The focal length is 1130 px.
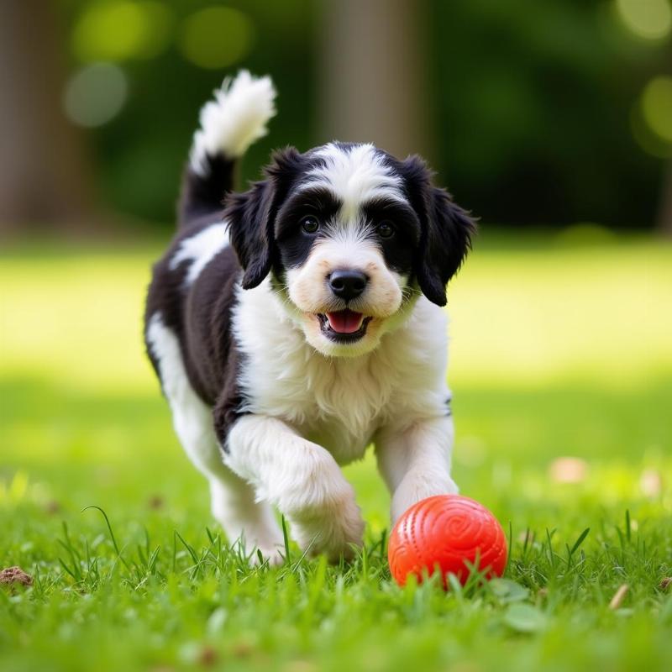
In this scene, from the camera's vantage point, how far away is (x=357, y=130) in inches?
695

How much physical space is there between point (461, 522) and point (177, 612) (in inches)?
35.2

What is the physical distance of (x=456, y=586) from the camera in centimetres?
306

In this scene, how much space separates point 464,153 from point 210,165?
22.7 meters

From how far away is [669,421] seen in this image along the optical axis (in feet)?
28.0

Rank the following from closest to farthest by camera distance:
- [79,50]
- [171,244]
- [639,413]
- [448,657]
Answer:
[448,657] → [171,244] → [639,413] → [79,50]

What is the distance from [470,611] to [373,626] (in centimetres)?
27

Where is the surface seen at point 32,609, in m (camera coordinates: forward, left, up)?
(3.04, 0.82, -0.74)

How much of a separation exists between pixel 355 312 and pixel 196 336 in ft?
3.28

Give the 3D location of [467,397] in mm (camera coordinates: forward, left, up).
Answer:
(9883, -1153, -541)

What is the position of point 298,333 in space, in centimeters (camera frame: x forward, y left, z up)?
(401, 13, 1)

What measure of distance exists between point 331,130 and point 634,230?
38.6 feet

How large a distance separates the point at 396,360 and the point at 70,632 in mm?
1637

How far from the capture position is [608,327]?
1239 cm

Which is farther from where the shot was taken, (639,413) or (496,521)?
(639,413)

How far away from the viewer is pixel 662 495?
16.8 ft

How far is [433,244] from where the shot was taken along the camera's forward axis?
398 cm

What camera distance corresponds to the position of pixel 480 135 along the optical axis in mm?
27172

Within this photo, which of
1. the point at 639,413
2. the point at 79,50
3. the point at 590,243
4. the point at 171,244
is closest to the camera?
the point at 171,244

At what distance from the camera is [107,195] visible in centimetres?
2850

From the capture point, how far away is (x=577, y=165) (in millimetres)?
27625

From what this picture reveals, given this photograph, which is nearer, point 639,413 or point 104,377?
point 639,413

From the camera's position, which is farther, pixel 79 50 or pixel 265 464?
pixel 79 50
